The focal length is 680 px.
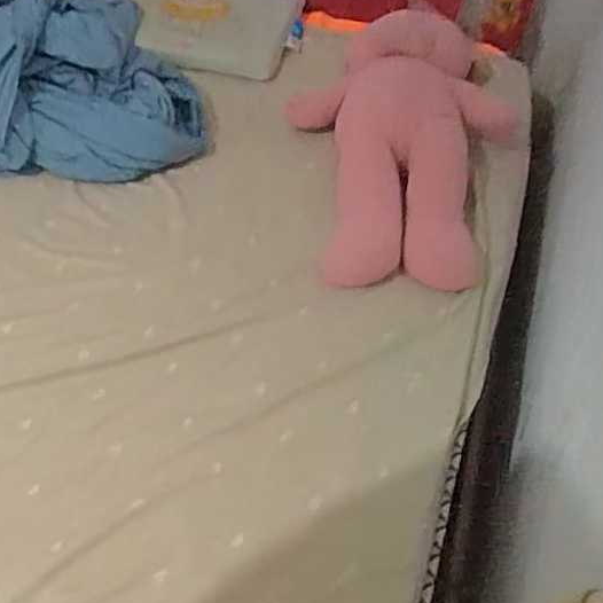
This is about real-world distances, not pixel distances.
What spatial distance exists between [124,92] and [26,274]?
1.381ft

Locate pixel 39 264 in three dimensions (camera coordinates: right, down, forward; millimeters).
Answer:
(-474, -67, 1220)

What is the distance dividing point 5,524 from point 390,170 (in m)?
0.88

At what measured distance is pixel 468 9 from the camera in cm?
154.6

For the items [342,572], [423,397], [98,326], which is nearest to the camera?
[342,572]

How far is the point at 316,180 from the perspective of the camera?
1.40 m

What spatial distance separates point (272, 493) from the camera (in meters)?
0.95

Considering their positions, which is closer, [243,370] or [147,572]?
[147,572]

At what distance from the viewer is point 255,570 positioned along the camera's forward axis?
86.8cm

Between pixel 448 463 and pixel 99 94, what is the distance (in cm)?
97.5

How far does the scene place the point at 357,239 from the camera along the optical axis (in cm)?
129.3

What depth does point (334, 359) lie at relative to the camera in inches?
42.34

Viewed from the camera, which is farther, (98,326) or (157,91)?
(157,91)

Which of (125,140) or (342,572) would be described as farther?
(125,140)

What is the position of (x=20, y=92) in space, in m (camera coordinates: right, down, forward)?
(-0.553, -0.411, 1.336)

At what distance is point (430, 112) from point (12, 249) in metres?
0.80

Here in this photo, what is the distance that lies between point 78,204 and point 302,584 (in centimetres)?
83.4

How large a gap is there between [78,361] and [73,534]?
0.980 ft

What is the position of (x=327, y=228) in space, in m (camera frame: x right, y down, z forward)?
(0.050, -0.141, 1.328)

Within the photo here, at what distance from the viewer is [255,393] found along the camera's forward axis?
103.5 centimetres

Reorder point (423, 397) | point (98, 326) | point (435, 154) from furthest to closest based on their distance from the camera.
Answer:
point (435, 154) → point (98, 326) → point (423, 397)

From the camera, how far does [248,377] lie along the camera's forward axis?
105.1 cm

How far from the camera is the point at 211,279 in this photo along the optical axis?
47.15 inches
